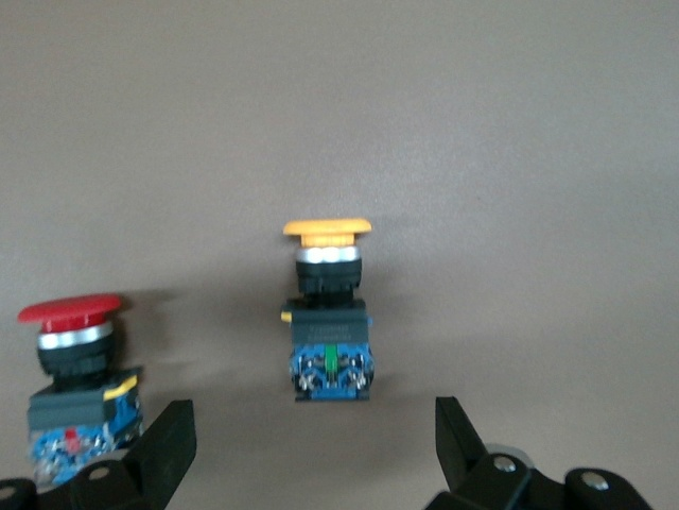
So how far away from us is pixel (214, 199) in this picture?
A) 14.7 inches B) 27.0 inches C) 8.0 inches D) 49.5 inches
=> C
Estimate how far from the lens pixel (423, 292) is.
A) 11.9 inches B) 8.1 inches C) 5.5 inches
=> B
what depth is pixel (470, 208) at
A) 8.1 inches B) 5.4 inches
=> A
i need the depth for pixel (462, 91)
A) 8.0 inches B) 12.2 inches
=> A
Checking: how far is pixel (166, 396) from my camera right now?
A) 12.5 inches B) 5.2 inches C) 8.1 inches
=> C
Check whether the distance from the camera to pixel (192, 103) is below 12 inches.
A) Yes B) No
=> A
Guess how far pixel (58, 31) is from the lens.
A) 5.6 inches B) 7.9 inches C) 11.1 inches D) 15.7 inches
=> B
